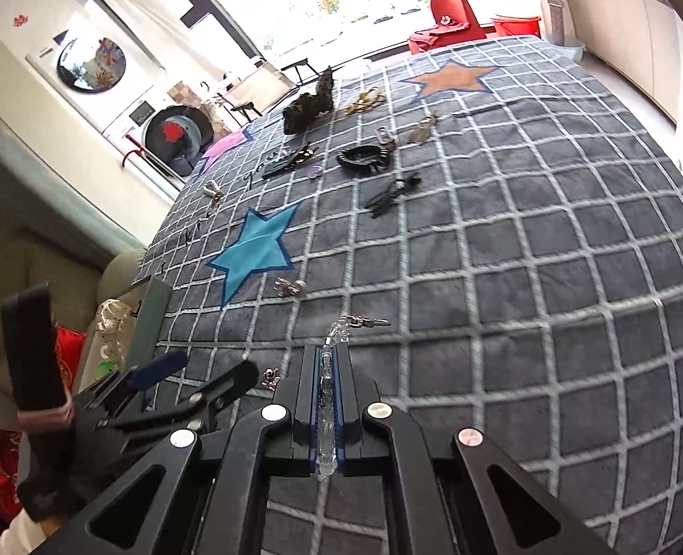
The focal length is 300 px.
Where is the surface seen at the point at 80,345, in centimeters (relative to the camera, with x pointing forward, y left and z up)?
(70.6, 89.8, -23.5)

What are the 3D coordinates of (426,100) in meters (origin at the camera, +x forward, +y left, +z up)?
(0.304, -0.106, 0.214)

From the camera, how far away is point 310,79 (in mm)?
1543

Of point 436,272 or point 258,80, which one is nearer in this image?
point 436,272

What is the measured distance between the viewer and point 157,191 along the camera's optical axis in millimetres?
1177

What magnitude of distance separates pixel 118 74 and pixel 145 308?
186.5cm

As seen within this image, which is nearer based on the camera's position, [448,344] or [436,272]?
[448,344]

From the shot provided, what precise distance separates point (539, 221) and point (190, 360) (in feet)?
1.047

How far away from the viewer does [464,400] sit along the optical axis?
0.453 ft

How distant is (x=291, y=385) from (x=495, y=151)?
0.789 feet

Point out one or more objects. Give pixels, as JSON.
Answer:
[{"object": "clear crystal bead chain", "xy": [326, 385]}]

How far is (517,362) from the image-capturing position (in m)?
0.134

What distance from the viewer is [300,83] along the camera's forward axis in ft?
5.103

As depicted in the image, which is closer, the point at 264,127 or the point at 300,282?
the point at 300,282

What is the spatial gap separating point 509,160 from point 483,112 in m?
0.088

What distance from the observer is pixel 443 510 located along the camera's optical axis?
4.3 centimetres

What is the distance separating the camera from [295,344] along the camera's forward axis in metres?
0.208

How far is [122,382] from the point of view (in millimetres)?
165
